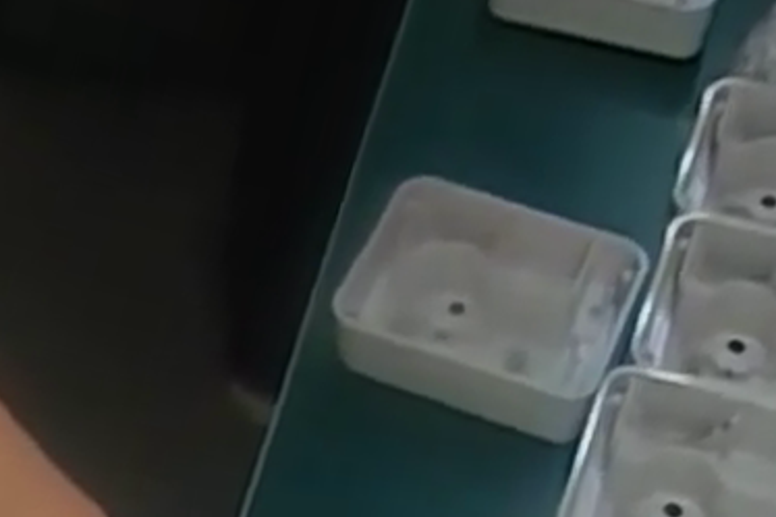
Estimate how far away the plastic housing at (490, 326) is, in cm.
74.4
